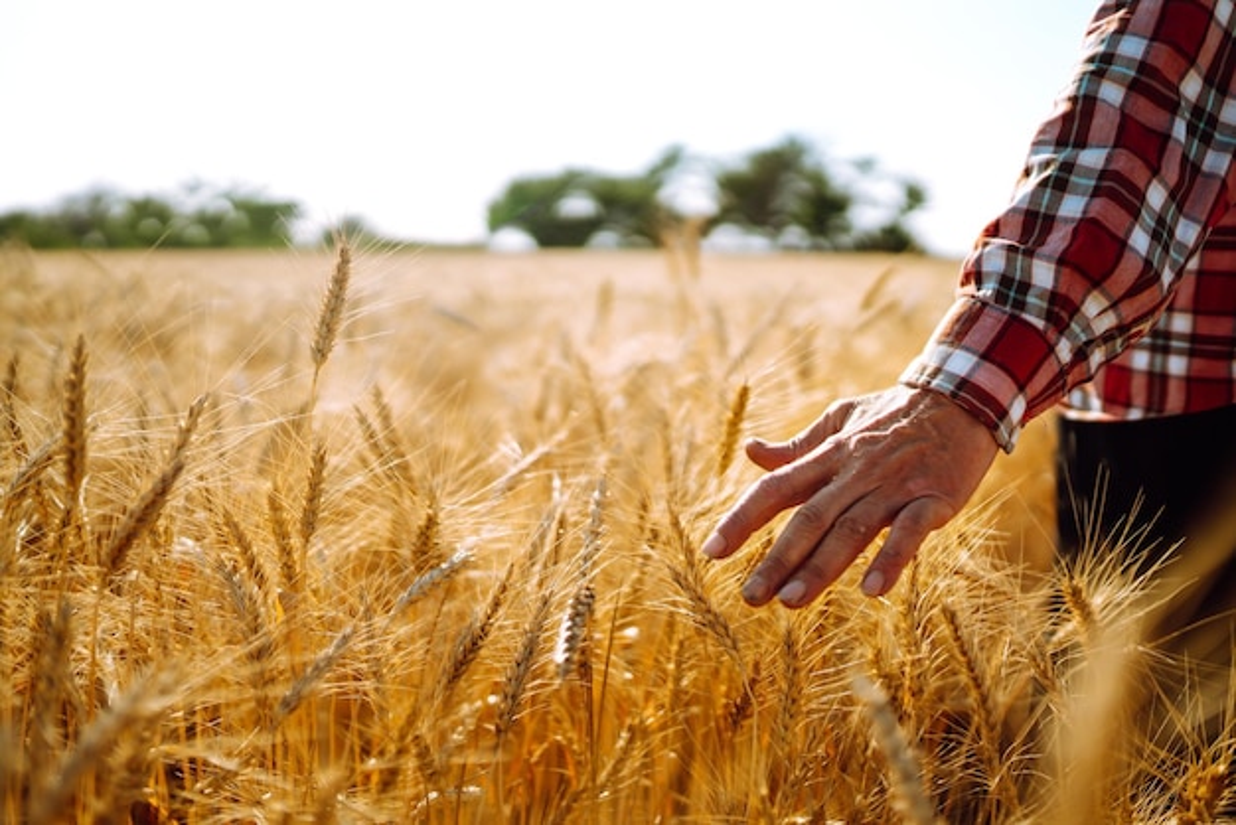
**Question:** the wheat ear at x=74, y=437 how wide
**Answer:** 1.2 centimeters

**Question:** Determine the physical width of the shirt cuff.
**Answer:** 8.6 centimeters

**Question:** What's the depth of the wheat ear at x=74, y=437 in this frame?
**Answer:** 67.6 centimeters

**Question:** Length of the wheat ear at x=74, y=437?
**Answer:** 12.0 centimeters

